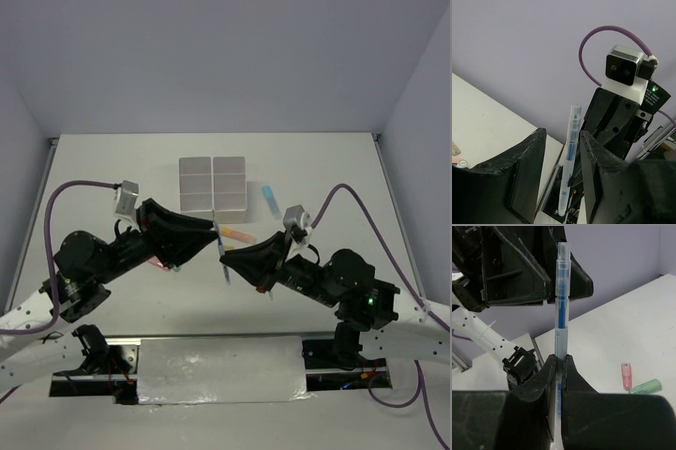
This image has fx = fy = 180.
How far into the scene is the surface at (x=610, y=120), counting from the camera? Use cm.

21.8

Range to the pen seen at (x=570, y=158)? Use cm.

17.0

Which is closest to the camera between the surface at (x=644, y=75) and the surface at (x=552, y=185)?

surface at (x=644, y=75)

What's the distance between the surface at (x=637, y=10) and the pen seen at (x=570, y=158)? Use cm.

61.7

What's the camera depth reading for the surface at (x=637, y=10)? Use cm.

59.6

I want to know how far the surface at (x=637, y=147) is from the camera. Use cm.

80.8

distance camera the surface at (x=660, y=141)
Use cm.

73.7

